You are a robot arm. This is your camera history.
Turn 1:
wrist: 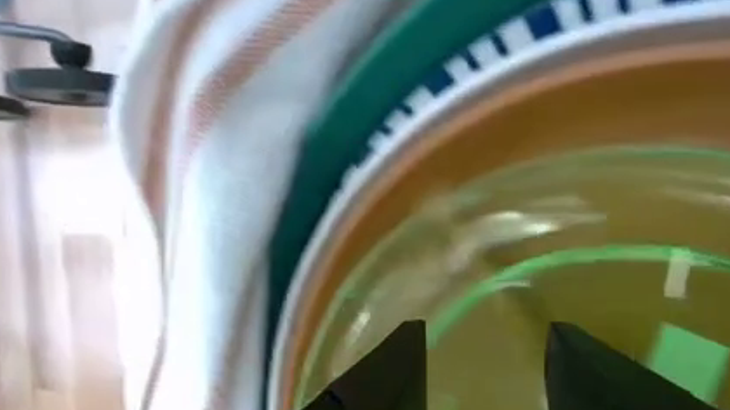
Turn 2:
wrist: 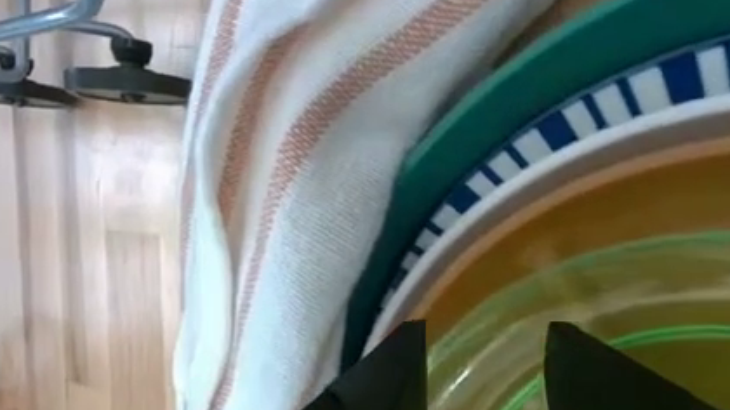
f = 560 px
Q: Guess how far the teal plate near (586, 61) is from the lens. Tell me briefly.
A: Estimated at 0.111 meters.
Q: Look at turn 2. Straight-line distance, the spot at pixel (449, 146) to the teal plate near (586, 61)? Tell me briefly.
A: ~0.033 meters
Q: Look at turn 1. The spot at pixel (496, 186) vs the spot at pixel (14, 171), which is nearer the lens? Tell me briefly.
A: The spot at pixel (496, 186), it seems.
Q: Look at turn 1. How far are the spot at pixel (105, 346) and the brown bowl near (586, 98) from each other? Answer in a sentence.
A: That's roughly 0.249 meters.
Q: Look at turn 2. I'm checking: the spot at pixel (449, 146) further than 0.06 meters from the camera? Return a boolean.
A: true
